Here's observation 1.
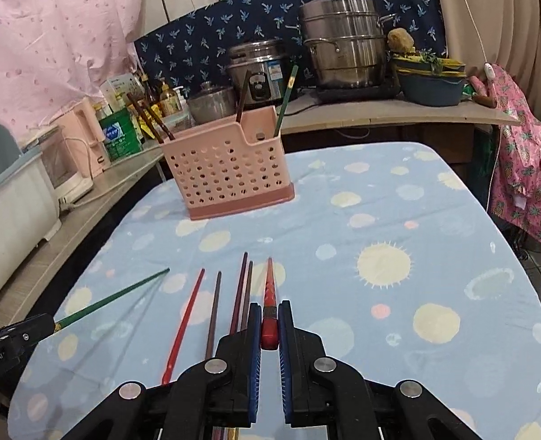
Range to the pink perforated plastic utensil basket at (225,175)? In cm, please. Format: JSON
{"result_cm": 42.1}
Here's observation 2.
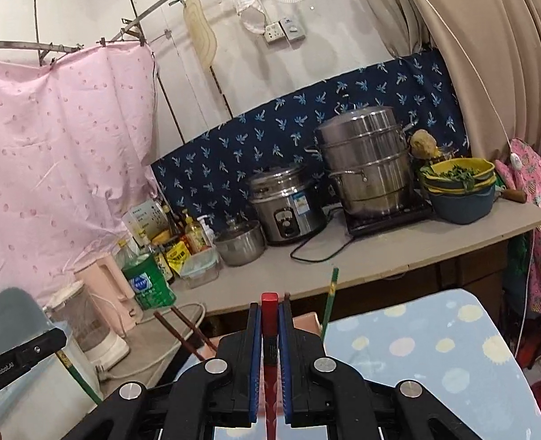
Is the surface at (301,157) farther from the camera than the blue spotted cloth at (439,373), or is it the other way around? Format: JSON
{"result": "surface at (301,157)"}
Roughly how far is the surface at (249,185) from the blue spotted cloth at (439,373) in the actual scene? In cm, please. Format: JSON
{"result_cm": 83.6}
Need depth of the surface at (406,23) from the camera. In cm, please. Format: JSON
{"result_cm": 83.5}
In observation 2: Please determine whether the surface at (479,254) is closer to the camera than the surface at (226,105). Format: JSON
{"result": true}
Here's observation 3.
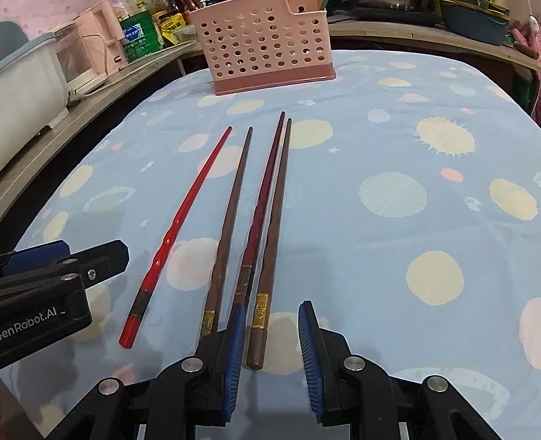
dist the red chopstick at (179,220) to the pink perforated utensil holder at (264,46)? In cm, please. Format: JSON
{"result_cm": 28.5}
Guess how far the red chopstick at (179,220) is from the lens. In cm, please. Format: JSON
{"result_cm": 20.2}
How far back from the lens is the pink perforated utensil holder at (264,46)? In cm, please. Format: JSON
{"result_cm": 33.5}
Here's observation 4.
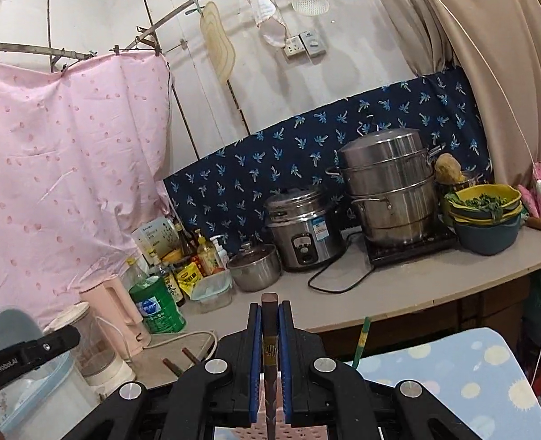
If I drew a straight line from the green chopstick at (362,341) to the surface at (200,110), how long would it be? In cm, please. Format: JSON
{"result_cm": 124.9}
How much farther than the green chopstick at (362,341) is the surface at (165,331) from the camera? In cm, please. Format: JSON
{"result_cm": 46.8}
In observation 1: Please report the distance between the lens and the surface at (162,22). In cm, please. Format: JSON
{"result_cm": 108.5}
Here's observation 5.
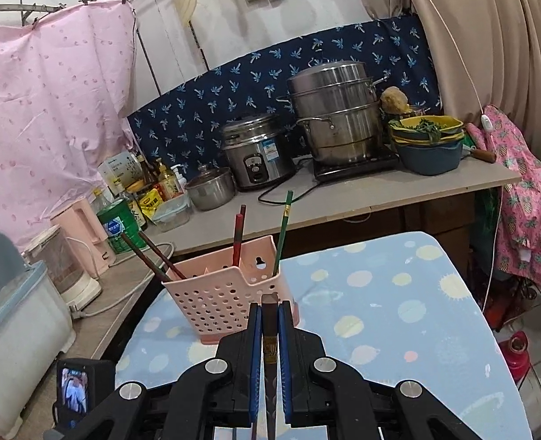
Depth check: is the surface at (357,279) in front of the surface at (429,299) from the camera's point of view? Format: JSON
{"result": false}
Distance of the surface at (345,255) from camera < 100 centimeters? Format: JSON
{"result": true}
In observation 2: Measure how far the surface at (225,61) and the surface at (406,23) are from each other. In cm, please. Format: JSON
{"result_cm": 84.2}
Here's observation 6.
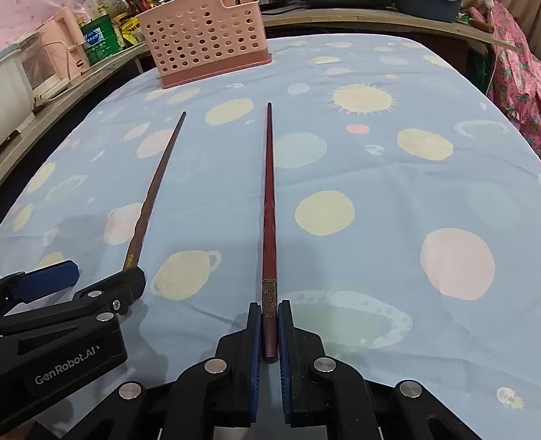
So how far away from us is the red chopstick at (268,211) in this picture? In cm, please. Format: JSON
{"result_cm": 16.6}
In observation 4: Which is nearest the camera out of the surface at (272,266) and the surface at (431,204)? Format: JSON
{"result": "surface at (431,204)"}
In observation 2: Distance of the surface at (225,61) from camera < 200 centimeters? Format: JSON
{"result": true}
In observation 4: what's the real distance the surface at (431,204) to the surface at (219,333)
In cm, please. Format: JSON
{"result_cm": 71.4}
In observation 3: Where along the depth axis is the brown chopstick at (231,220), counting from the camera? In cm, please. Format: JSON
{"result_cm": 19.1}
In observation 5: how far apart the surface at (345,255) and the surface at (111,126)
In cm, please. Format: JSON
{"result_cm": 115.1}
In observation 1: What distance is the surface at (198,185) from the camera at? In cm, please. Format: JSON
{"result_cm": 43.6}
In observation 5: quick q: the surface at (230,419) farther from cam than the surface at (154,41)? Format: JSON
{"result": false}
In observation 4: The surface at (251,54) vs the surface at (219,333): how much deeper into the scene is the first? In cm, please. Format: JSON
{"result_cm": 40.5}
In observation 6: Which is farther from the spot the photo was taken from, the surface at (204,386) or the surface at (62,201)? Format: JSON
{"result": "surface at (62,201)"}
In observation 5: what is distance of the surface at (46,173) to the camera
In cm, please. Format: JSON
{"result_cm": 71.6}
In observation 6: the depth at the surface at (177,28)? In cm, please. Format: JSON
{"result_cm": 32.8}
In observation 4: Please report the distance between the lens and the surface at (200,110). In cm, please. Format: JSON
{"result_cm": 124.9}
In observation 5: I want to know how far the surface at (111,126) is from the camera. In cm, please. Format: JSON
{"result_cm": 107.8}
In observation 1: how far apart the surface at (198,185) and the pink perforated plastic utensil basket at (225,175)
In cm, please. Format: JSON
{"result_cm": 5.0}
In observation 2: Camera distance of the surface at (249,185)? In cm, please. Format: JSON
{"result_cm": 99.8}
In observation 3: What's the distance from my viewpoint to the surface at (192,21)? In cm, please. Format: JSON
{"result_cm": 31.2}
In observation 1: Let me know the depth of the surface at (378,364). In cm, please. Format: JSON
{"result_cm": 19.5}
